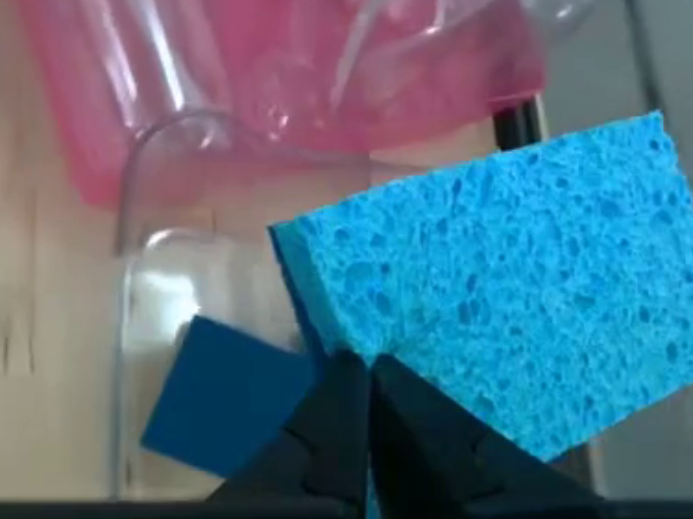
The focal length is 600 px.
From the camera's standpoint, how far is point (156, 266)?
288 mm

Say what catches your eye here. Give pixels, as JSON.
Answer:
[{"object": "small clear bin", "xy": [146, 329]}]

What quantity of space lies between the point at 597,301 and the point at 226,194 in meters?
0.217

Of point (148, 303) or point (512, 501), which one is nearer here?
point (512, 501)

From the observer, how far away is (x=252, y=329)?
0.992 feet

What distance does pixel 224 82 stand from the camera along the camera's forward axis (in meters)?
0.240

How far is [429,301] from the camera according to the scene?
0.119m

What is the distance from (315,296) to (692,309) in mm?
93

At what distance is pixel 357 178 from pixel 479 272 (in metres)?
0.230

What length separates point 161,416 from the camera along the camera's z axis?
0.258 meters

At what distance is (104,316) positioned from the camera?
27.2 centimetres

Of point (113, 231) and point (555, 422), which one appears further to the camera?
point (113, 231)

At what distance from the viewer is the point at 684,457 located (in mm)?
1641

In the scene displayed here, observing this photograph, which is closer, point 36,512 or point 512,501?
point 36,512

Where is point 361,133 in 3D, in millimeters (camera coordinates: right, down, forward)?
(7, -67, 325)

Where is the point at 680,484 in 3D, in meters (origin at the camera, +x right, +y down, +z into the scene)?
(0.872, 0.590, 1.610)

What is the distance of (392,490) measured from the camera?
0.084m

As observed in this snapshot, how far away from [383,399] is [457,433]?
0.58 inches
